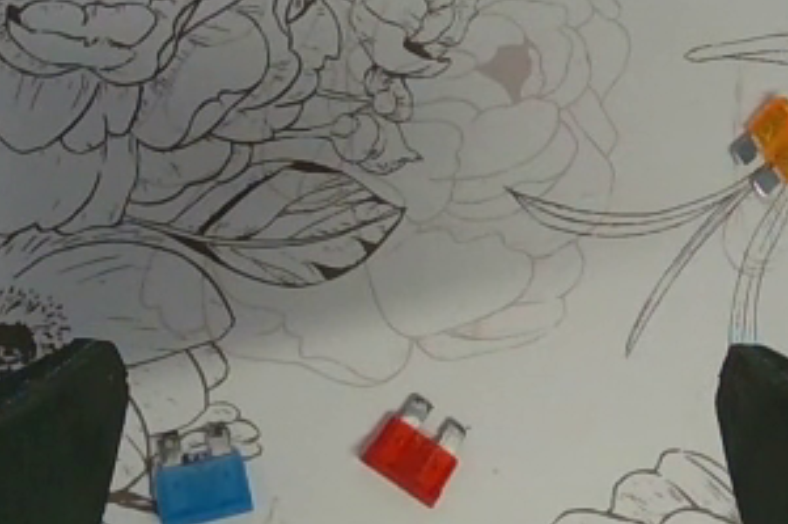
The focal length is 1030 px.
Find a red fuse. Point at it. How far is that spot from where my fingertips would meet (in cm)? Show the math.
Where the fingertips would meet: pixel (387, 363), depth ≈ 15.0 cm
Red fuse: pixel (420, 459), depth ≈ 22.6 cm
Ahead = object depth − fingertip depth = 22.6 − 15.0 = 7.6 cm
Right of the fingertips ≈ 0.4 cm
Down from the fingertips ≈ 3.1 cm
Straight-line distance = √(ahead² + right² + down²) = √(7.6² + 0.4² + 3.1²) = 8.2 cm
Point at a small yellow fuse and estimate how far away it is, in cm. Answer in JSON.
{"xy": [776, 137], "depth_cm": 25.2}
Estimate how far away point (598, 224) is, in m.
0.241
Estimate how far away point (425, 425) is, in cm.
23.0
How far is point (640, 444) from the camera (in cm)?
24.4
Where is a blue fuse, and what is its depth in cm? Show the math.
Location: (200, 483)
Opposite edges: (152, 486), (244, 464)
Apparent size = √((244 − 152)² + (486 − 464)²) = 95 px
Actual size ≈ 1.9 cm
Depth = focal length × actual size / apparent size = 1030 × 1.9 / 95 = 20.6 cm
